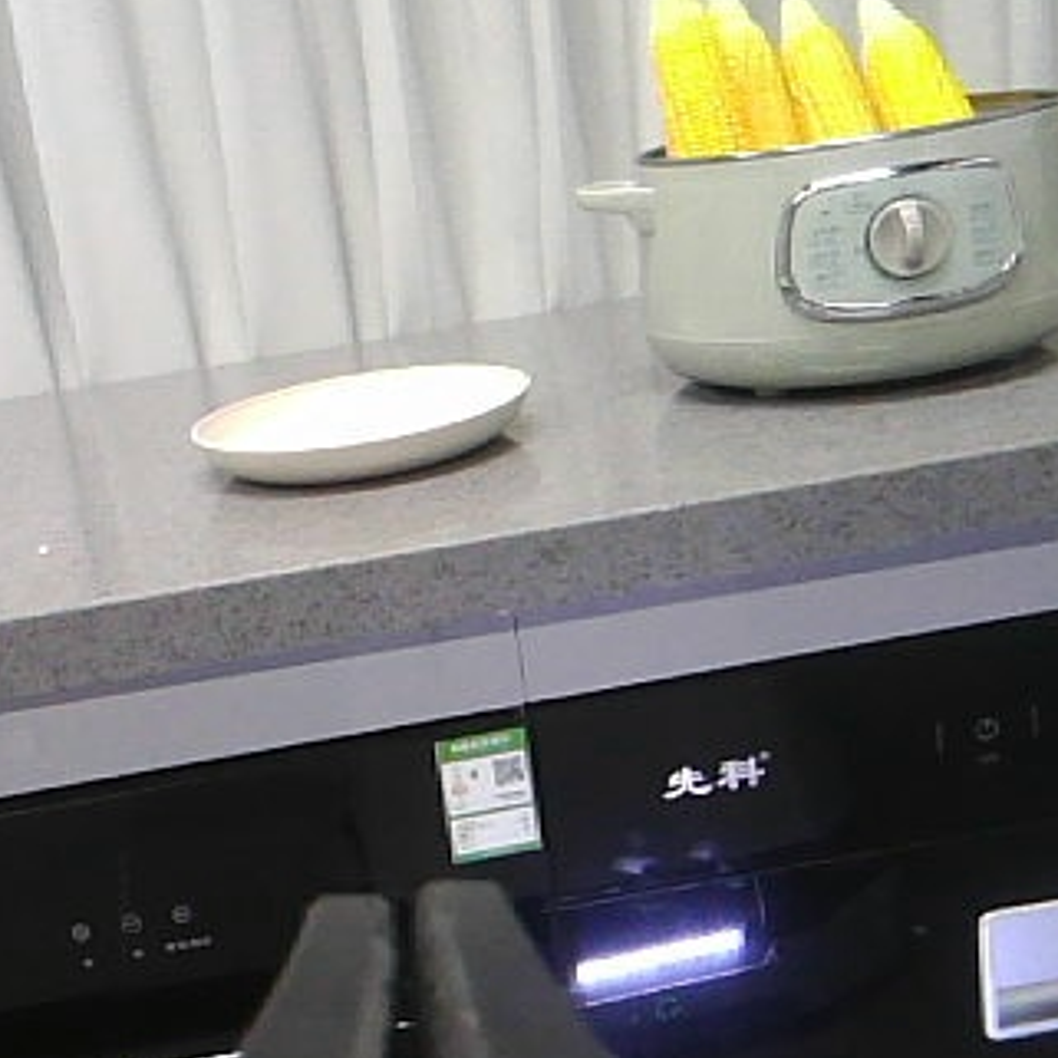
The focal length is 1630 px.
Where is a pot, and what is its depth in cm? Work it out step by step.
Pixel: (891, 255)
Edge pixels: (849, 140), (889, 378)
Span in the image = sqrt((889 - 849)^2 + (378 - 140)^2) = 241 px
True span ≈ 12.4 cm
Depth = focal length * true span / span in the image = 1630 * 12.4 / 241 = 83.9 cm
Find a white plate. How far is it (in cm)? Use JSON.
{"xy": [351, 413], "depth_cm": 101.0}
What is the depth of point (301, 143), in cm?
131.4
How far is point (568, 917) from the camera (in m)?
0.82
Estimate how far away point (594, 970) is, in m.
0.83
